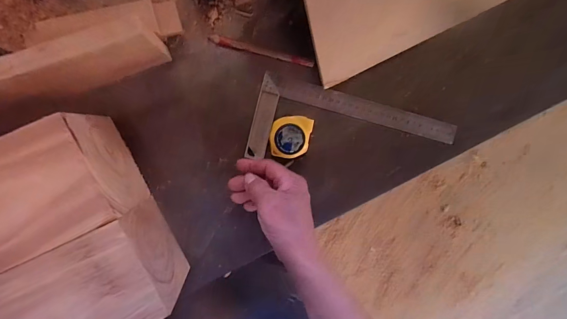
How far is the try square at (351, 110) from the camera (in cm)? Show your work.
Edges: (258, 93), (453, 142)
Actual span parallel to the image plane ~ 29.2 cm
Apparent span = sqrt((453 - 258)**2 + (142 - 93)**2) = 201 px
Focal length ~ 310 px
Depth = focal length * actual span / apparent span = 310 * 29.2 / 201 = 45.0 cm
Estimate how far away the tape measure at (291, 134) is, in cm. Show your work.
Edges: (268, 136), (310, 136)
Actual span parallel to the image plane ~ 5.7 cm
Apparent span = 310 - 268 = 42 px
Depth = focal length * actual span / apparent span = 310 * 5.7 / 42 = 42.1 cm
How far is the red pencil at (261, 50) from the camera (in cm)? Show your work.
Edges: (207, 37), (314, 65)
Actual span parallel to the image plane ~ 15.0 cm
Apparent span = sqrt((314 - 207)**2 + (65 - 37)**2) = 111 px
Depth = focal length * actual span / apparent span = 310 * 15.0 / 111 = 41.9 cm
